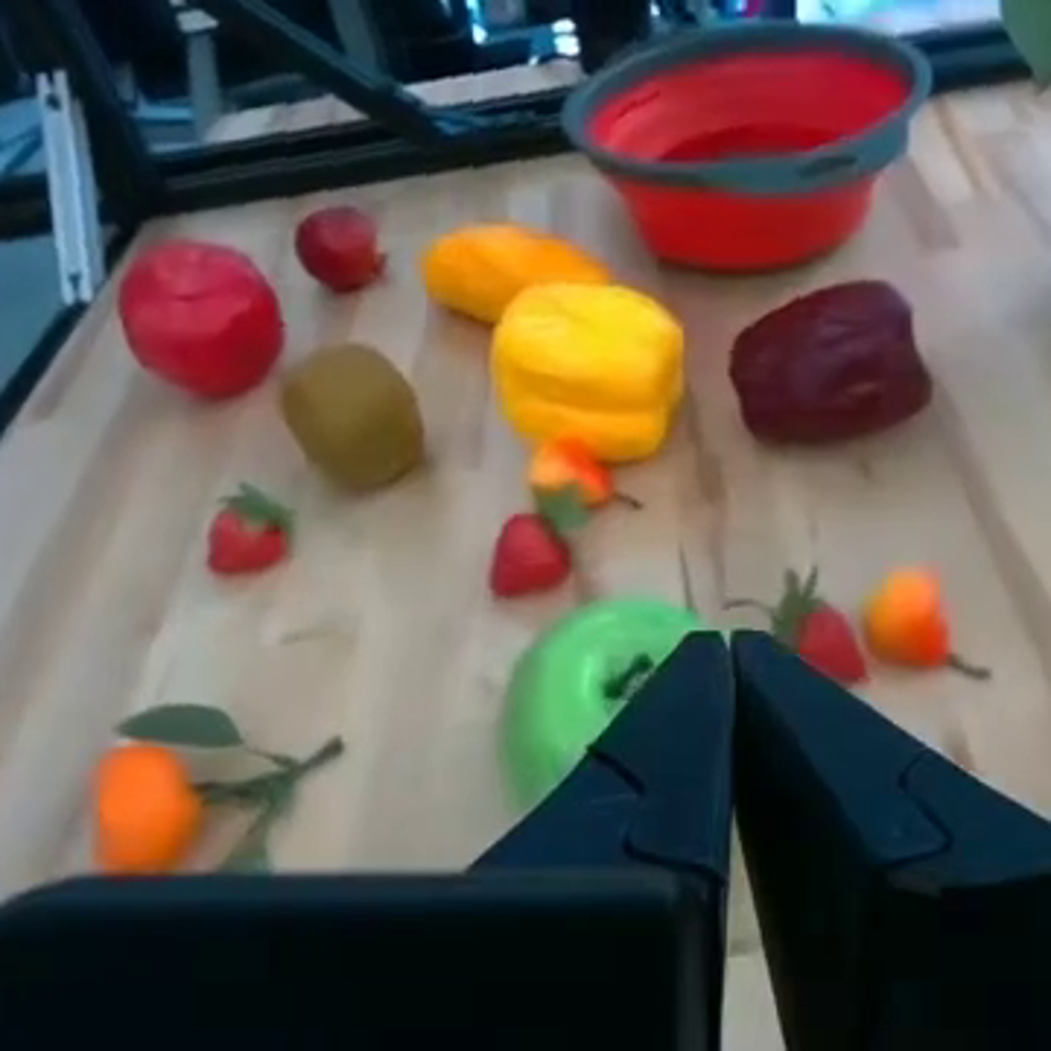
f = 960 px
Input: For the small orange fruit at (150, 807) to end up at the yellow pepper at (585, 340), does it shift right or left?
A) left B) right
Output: B
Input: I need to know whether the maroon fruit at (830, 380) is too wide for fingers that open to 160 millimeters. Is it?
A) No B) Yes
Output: A
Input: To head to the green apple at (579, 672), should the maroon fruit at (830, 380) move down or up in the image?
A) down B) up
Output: A
